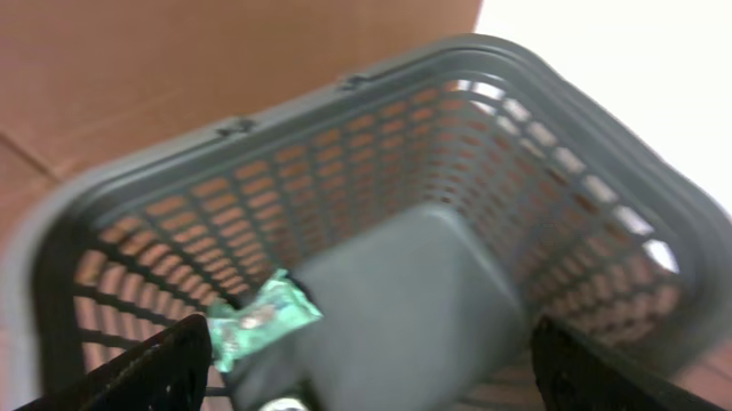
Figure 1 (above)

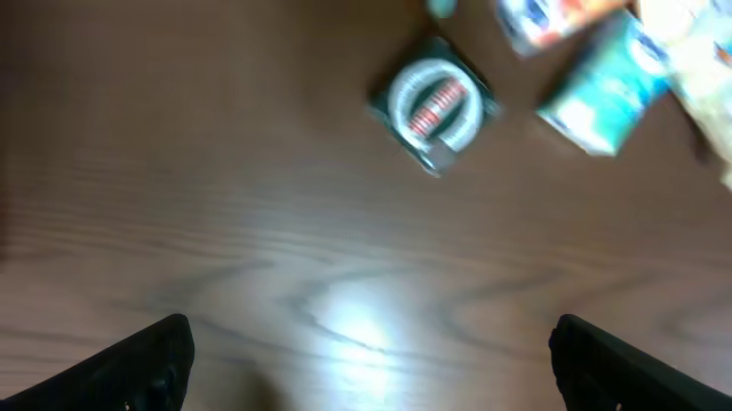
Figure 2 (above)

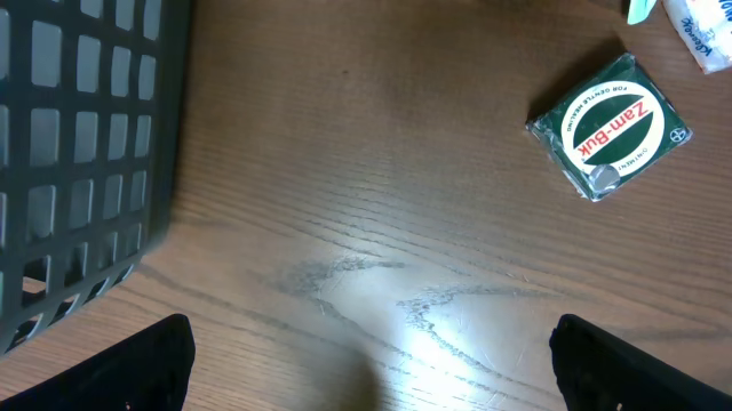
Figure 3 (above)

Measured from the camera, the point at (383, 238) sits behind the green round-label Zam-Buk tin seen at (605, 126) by 6 centimeters.
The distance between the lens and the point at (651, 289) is 25 centimeters.
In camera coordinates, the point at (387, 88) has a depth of 26 centimeters.
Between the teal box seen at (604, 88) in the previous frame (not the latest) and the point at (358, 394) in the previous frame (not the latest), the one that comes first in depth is the teal box seen at (604, 88) in the previous frame (not the latest).
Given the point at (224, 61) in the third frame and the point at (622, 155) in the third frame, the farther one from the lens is the point at (224, 61) in the third frame.
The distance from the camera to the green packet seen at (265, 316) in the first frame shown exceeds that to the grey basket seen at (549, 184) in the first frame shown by 6 centimeters.
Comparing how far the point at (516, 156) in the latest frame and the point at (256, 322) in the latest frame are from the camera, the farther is the point at (256, 322) in the latest frame.
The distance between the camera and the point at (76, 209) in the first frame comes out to 25 centimeters.
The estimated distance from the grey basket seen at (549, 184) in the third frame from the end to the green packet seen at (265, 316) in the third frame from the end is 33 centimeters.
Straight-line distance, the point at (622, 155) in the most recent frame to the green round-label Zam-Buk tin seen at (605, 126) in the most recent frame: 2 centimeters.
